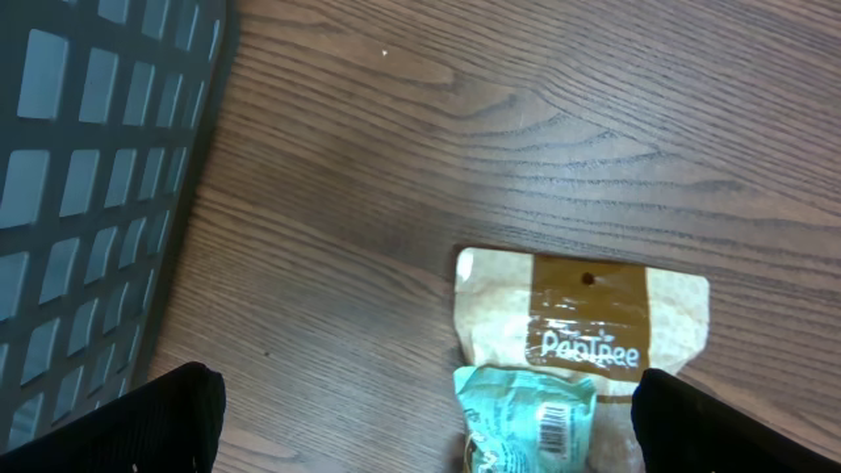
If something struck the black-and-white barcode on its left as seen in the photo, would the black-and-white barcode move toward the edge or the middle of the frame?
the edge
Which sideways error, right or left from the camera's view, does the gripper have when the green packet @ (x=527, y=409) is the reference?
left
